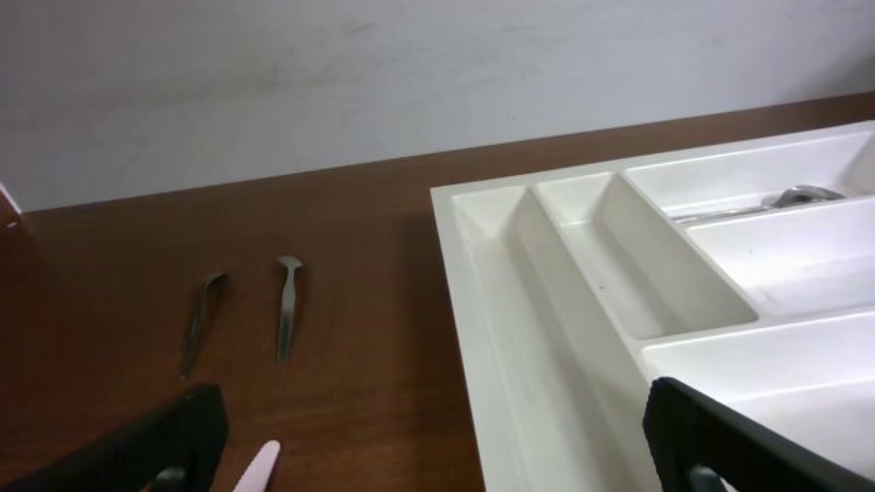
Prompt: The gripper needs to line up with the metal utensil near <290, 261>; what side-to-side move does that take in cm? Tell me briefly.
Response: Probably 14.4 centimetres left.

Prompt: How much further along its pointing direction must the tool tip go to reach the level of the metal utensil near <290, 261> in cm? Tell me briefly.
Response: That'd be 30.7 centimetres.

